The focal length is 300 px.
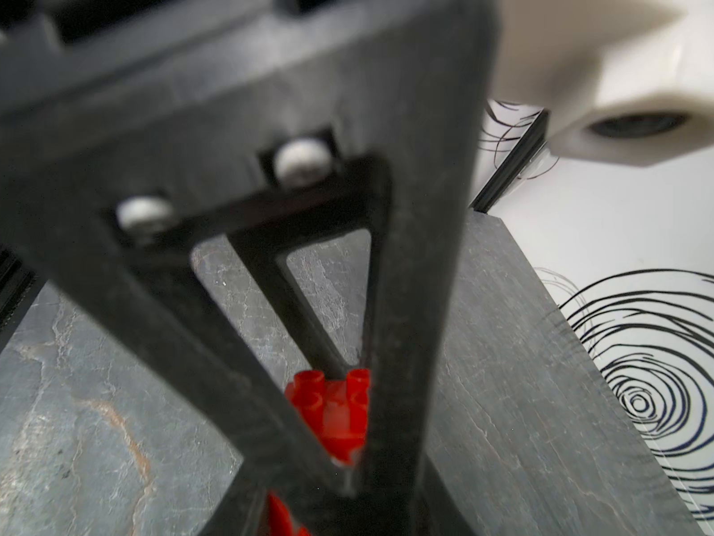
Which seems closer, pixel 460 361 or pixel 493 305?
pixel 460 361

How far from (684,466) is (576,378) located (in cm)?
13.2

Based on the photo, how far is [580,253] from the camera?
1.823 feet

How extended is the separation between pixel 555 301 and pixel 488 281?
0.15m

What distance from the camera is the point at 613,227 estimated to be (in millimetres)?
519

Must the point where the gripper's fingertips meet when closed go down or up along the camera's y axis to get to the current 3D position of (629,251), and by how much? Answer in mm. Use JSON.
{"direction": "up", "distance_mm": 74}

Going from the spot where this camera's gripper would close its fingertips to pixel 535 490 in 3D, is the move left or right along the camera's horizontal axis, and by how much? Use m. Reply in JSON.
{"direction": "right", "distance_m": 0.187}

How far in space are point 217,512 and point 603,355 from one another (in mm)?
603

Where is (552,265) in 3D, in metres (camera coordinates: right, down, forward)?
(0.365, -0.005, 0.593)

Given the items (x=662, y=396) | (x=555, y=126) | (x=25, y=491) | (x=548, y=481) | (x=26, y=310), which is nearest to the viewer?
(x=555, y=126)

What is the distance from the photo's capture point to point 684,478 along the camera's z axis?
0.40m

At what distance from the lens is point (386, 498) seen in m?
0.05

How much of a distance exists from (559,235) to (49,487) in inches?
28.89

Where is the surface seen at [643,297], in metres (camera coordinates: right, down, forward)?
(0.416, 0.041, 0.470)

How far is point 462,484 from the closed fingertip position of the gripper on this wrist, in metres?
0.26

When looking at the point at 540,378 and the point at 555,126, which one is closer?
the point at 555,126

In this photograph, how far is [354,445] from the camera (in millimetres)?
74

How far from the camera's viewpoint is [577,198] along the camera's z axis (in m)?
0.58

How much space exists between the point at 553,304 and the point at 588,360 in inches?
3.86

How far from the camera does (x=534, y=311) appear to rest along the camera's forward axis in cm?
52.1

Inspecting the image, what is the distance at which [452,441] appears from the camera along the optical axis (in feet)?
1.03

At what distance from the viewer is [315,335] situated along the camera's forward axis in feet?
0.35

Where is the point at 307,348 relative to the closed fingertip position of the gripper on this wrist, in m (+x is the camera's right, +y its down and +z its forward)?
(-0.012, -0.023, 0.011)

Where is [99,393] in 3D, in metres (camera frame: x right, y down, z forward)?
(-0.200, 0.091, 0.217)

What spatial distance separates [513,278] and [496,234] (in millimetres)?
117

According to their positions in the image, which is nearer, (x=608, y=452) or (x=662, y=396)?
(x=608, y=452)

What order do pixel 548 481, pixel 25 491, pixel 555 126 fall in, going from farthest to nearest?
pixel 548 481 > pixel 25 491 > pixel 555 126
